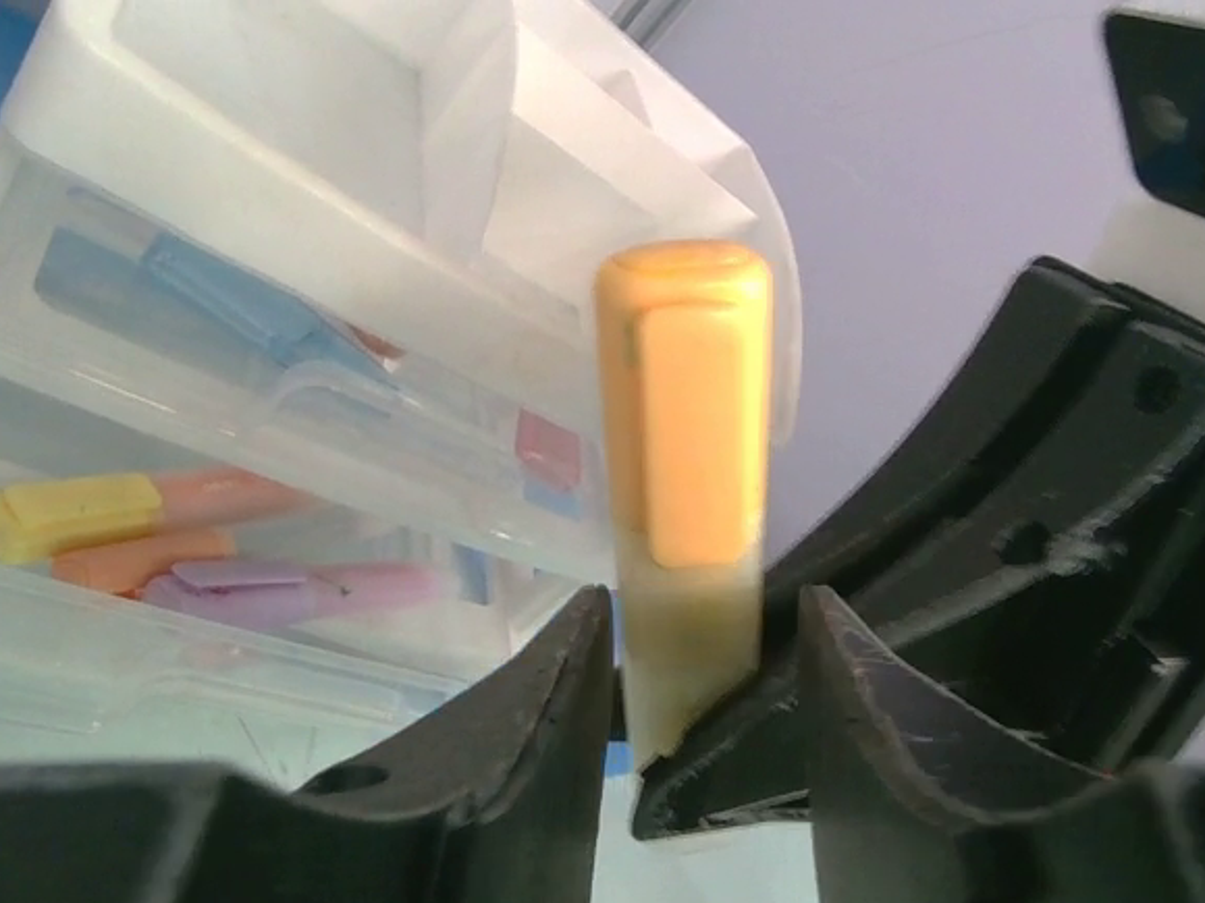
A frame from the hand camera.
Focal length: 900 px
Operator: If this photo were rotated 90 degrees clockwise, would the purple highlighter @ [260, 596] end up nearer the top or bottom?
Robot: top
Operator: Knock the purple highlighter @ [260, 596] into the yellow highlighter @ [682, 291]: which way does the yellow highlighter @ [682, 291] go on camera, left or right?
Robot: right
